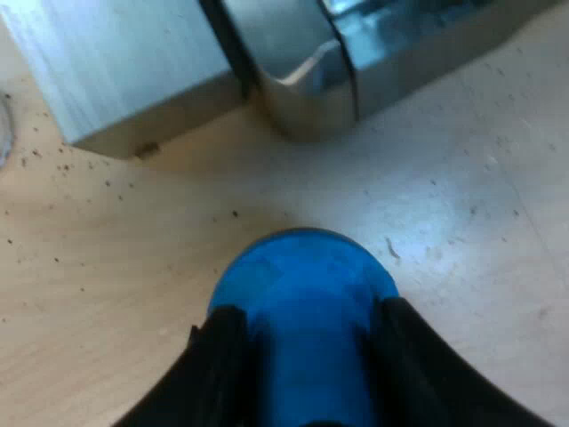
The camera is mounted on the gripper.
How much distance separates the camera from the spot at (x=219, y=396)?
Roughly 9.2 cm from the viewpoint.
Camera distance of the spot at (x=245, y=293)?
Its depth is about 12.5 cm.
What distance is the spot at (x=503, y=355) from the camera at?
About 20.7 cm from the camera.
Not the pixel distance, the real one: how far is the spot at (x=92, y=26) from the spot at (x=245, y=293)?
Best guess: 8.7 cm.
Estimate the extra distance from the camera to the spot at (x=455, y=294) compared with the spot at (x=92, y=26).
5.5 cm, approximately.
